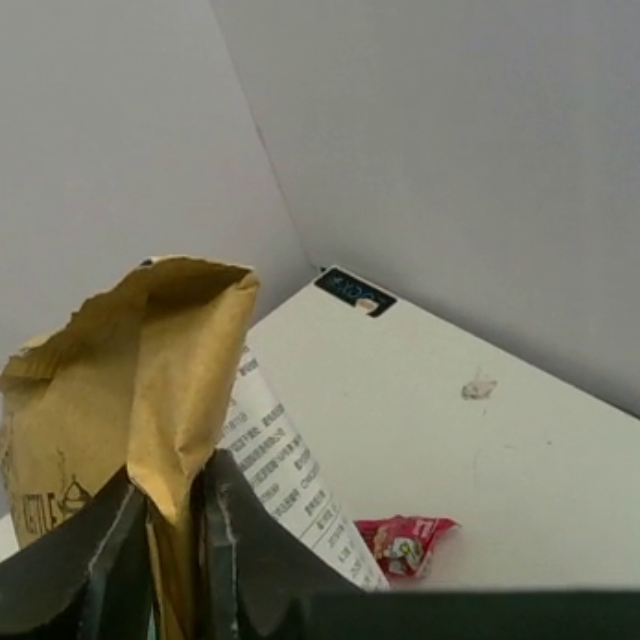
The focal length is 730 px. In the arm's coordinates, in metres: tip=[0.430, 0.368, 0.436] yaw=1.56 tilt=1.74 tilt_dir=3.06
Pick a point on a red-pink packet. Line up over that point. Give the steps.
Red-pink packet: at (406, 545)
Spot straight below the gripper: (182, 467)
Error right in the picture ≈ 0.023 m
Error up in the picture ≈ 0.235 m (measured parallel to the ground, though from here the point appears below the landing spot)
Picture right, in the arm's axes = (cos(yaw), sin(yaw)) = (cos(1.56), sin(1.56)) = (0.011, 1.000)
Picture up, in the arm's axes = (-sin(yaw), cos(yaw)) = (-1.000, 0.011)
Move = error right × picture right + error up × picture up = 0.023 × (0.011, 1.000) + 0.235 × (-1.000, 0.011) = (-0.235, 0.026) m
Goal = tip + move = (0.430, 0.368) + (-0.235, 0.026) = (0.195, 0.394) m
Length of the move = √((-0.235)² + 0.026²) = 0.236 m
Already lined up (within 0.02 m)? 0.236 ≥ 0.02, so no
